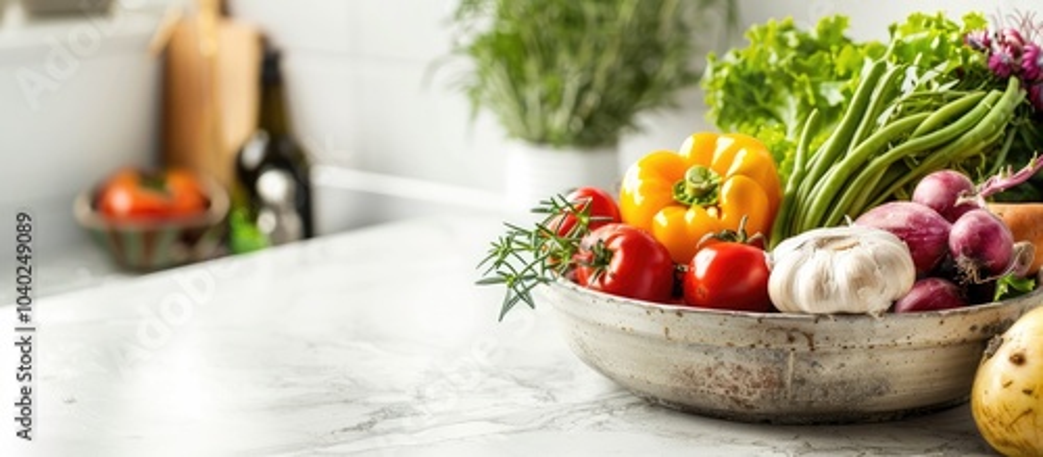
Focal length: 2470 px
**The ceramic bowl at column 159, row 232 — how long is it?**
It's about 0.15m long.

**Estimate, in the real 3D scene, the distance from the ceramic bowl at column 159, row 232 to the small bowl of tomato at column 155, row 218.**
I get 0.02m.

